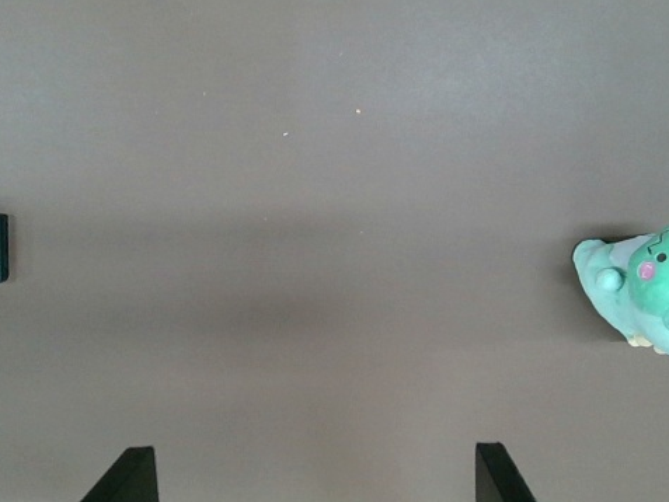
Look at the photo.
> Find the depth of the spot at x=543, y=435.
65.0 cm
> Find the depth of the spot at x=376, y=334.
63.9 cm
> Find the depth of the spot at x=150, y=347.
66.1 cm
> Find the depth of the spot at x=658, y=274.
45.2 cm
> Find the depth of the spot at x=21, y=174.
62.9 cm
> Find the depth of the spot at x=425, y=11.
56.5 cm
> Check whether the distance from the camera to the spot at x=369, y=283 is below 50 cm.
no
